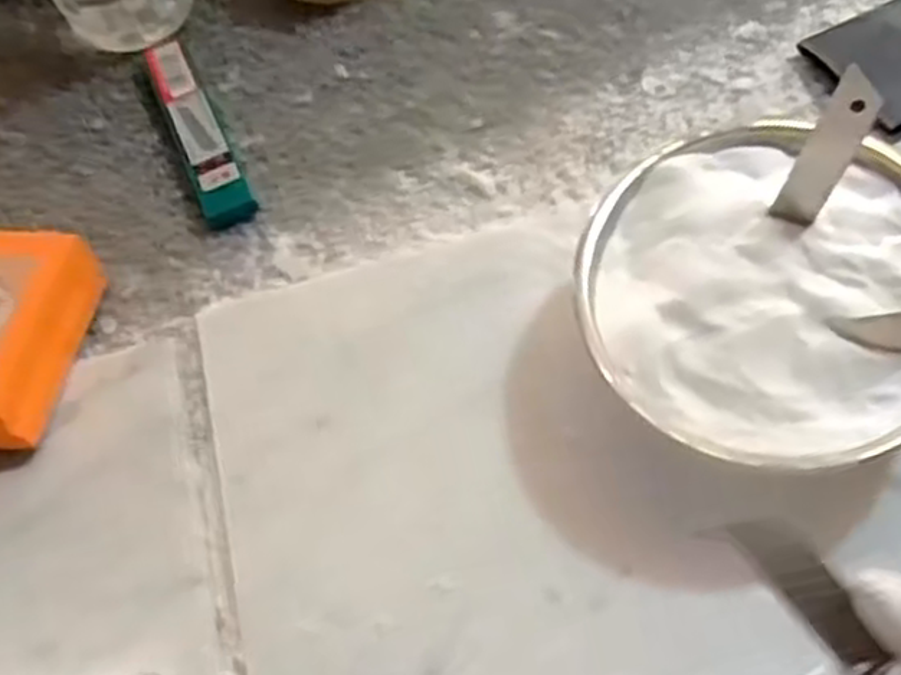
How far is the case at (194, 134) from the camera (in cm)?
49.9
